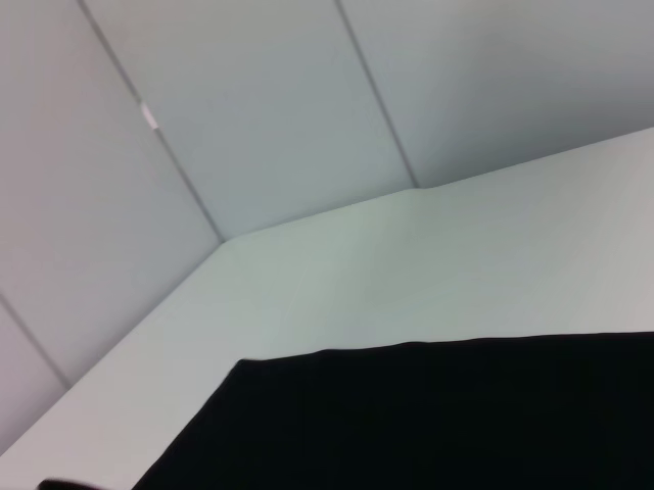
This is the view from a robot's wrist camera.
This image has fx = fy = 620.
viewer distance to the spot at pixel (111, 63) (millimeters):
1028
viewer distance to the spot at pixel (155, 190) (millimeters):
1066
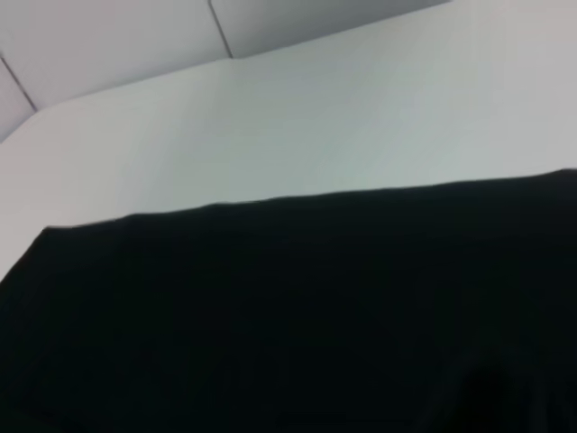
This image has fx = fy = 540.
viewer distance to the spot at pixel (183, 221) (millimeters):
534
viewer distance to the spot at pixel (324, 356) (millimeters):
343
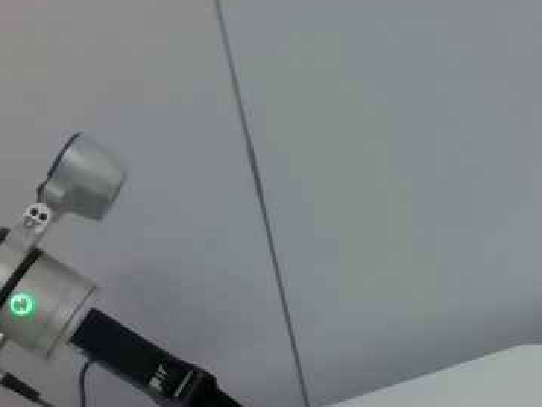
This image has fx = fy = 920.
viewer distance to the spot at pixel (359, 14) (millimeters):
812
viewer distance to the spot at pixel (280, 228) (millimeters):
836
